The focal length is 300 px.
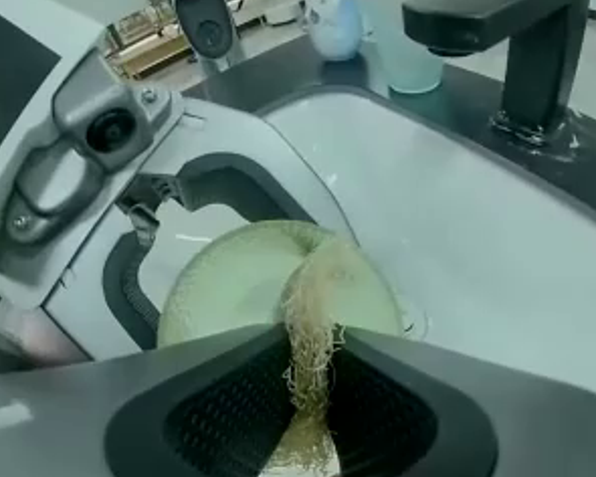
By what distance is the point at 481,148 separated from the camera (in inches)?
7.94

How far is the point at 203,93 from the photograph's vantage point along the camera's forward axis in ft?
1.304

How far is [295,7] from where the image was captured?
118.20 inches

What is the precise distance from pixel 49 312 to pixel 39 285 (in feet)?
0.035

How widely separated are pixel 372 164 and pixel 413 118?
6.4 cm

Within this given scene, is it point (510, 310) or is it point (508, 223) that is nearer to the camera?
point (510, 310)

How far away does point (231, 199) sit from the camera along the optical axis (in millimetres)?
153

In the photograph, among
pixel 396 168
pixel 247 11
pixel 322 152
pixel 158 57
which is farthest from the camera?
pixel 247 11

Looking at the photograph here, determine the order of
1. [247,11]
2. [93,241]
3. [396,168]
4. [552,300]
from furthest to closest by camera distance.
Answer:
[247,11] → [396,168] → [552,300] → [93,241]

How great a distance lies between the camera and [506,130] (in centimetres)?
19.4

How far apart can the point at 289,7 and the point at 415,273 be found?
3.957 metres

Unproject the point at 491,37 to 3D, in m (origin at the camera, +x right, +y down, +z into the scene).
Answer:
(0.072, -0.071, 0.083)

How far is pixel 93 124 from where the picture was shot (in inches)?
3.29

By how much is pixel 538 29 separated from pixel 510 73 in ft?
0.133

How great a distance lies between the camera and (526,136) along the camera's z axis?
0.596ft

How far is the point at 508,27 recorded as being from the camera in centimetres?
8.4

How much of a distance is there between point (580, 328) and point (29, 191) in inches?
9.95

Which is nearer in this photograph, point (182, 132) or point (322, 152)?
point (182, 132)

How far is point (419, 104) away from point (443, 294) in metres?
0.181

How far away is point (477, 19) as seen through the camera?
0.078 metres

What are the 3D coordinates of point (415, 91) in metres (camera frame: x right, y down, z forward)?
(0.115, -0.140, 0.261)

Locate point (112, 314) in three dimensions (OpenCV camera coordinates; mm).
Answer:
(-70, 31, 108)

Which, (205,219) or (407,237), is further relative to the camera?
(205,219)
